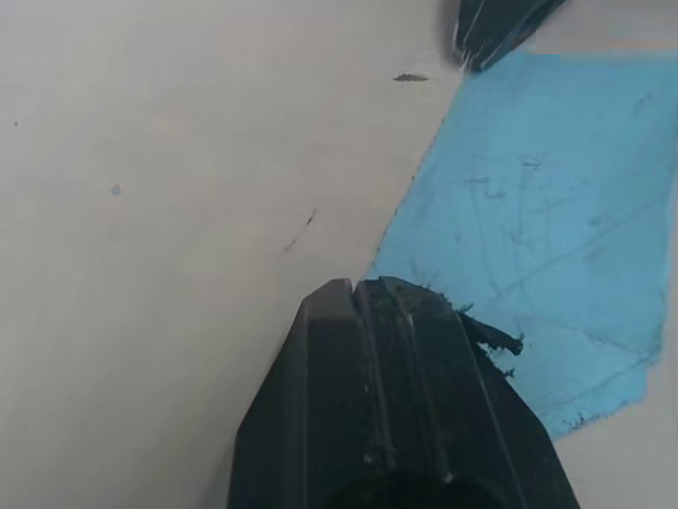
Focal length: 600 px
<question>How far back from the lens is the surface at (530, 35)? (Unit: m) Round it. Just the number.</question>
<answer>0.13</answer>
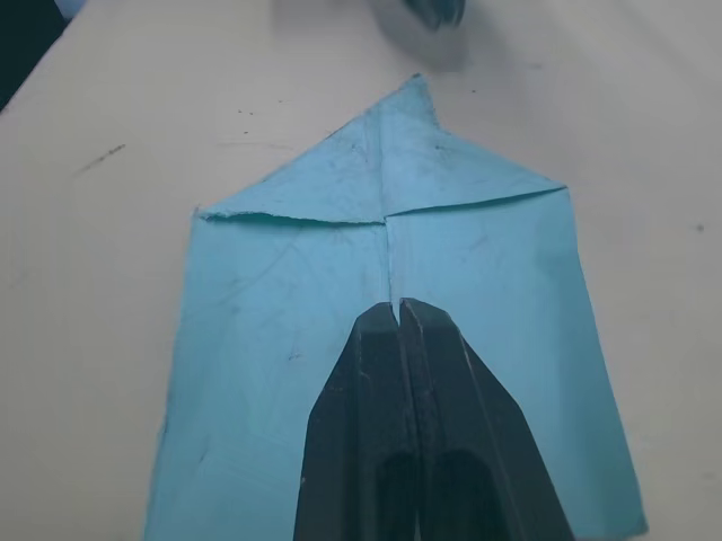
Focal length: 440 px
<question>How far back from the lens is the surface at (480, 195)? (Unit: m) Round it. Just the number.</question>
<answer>0.13</answer>
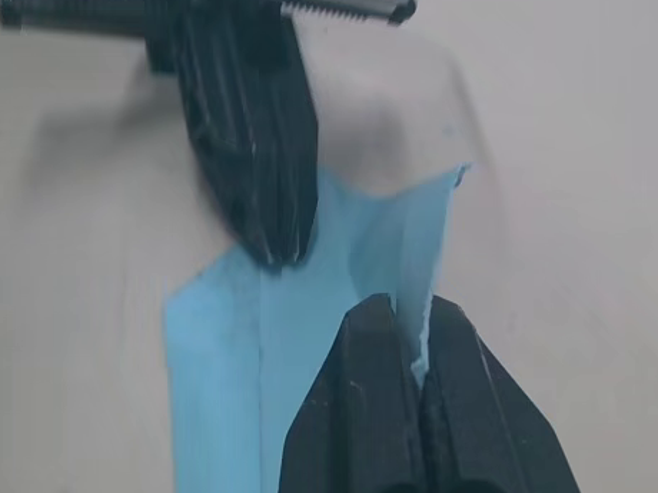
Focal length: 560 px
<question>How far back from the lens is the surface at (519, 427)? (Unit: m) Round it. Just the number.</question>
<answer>0.06</answer>
